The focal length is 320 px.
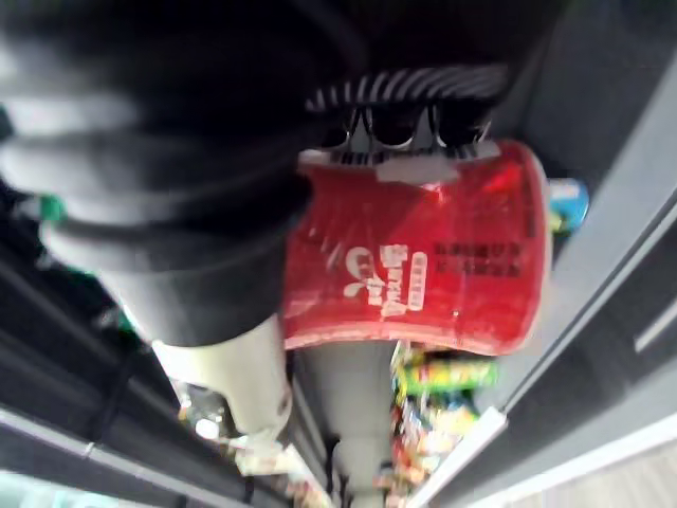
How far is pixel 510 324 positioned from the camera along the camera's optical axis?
0.095m

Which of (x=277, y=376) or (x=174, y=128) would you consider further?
(x=277, y=376)

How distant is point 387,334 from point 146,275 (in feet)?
0.228

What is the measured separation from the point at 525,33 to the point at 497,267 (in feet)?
0.186

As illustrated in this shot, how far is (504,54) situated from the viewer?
0.068 metres

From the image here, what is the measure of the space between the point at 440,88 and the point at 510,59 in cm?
1.5

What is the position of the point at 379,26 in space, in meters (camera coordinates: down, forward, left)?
(-0.045, 0.060, -0.009)

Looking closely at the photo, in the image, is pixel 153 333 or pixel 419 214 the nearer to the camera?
pixel 153 333

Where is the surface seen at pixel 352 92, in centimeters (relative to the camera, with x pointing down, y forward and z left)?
(-3.6, 6.8, -0.5)

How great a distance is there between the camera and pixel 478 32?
2.54 inches

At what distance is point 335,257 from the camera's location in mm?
100

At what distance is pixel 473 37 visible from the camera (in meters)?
0.065

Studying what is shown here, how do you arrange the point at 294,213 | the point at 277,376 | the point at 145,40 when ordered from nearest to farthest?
the point at 145,40 < the point at 294,213 < the point at 277,376

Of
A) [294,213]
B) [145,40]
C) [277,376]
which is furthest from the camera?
[277,376]

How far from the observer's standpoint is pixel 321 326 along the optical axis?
3.89 inches

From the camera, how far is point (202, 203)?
5.4 cm

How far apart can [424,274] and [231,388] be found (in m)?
0.062

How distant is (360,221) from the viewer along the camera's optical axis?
0.099 m

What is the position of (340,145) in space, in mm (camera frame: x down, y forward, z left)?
(-52, 138, -4)

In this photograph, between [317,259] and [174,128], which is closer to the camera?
[174,128]

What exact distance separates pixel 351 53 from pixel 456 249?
0.060m

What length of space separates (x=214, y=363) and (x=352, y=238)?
0.052m

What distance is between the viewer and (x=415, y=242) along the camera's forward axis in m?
0.097
